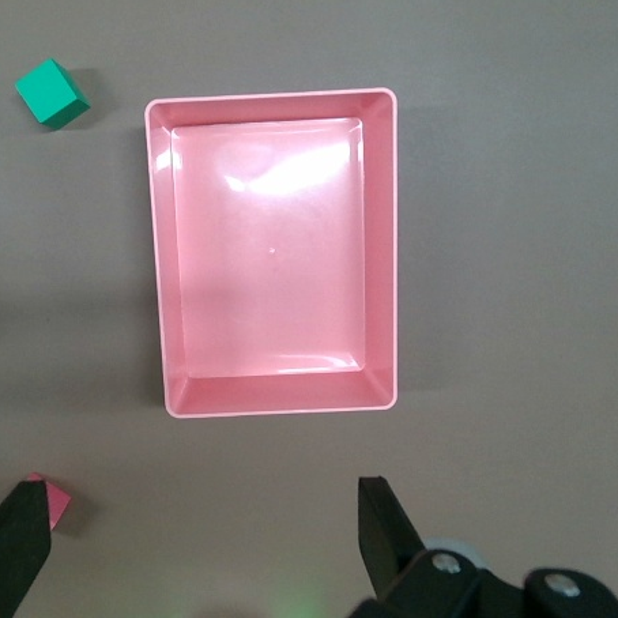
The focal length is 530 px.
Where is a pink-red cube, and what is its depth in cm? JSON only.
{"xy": [60, 502], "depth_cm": 66.6}
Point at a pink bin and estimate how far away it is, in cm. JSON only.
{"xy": [164, 266], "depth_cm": 55.3}
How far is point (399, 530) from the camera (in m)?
0.118
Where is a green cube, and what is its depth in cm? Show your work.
Position in the image: (52, 94)
Opposite edges: (30, 109), (74, 80)
Apparent size = √((74 − 30)² + (109 − 80)²) = 53 px
Real size ≈ 5.6 cm
Distance = focal length × real size / apparent size = 530 × 5.6 / 53 = 56.0 cm
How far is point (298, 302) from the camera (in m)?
0.634
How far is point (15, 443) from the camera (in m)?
0.670
